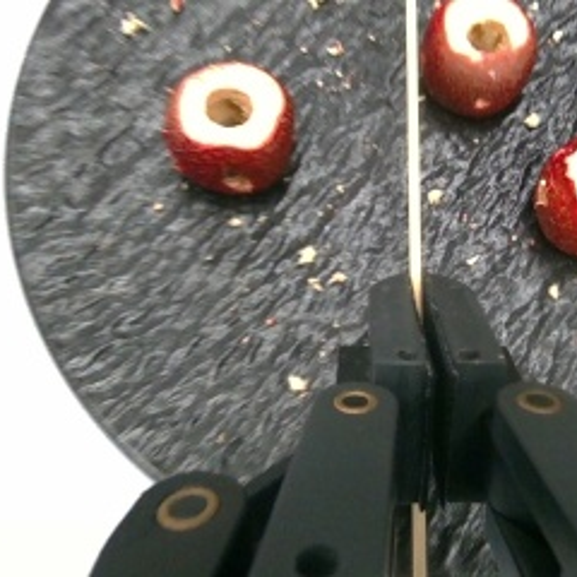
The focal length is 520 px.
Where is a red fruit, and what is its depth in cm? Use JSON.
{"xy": [229, 114], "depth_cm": 12.4}
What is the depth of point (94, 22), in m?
0.135
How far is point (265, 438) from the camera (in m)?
0.114
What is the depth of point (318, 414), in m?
0.069
